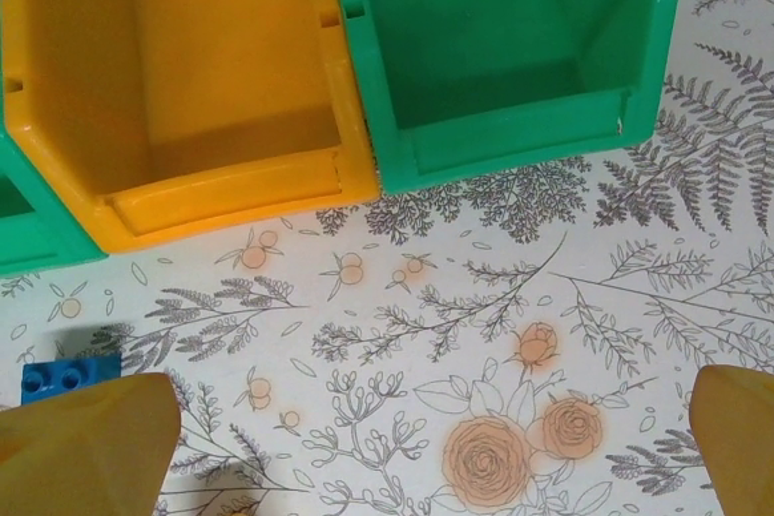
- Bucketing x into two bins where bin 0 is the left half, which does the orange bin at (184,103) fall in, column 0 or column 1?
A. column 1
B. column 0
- B. column 0
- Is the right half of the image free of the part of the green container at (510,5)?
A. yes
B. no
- B. no
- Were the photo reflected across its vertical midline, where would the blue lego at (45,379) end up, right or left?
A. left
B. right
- B. right
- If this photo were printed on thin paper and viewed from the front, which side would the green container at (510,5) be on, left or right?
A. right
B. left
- A. right
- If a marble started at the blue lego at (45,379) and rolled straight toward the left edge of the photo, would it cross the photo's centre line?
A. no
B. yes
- A. no
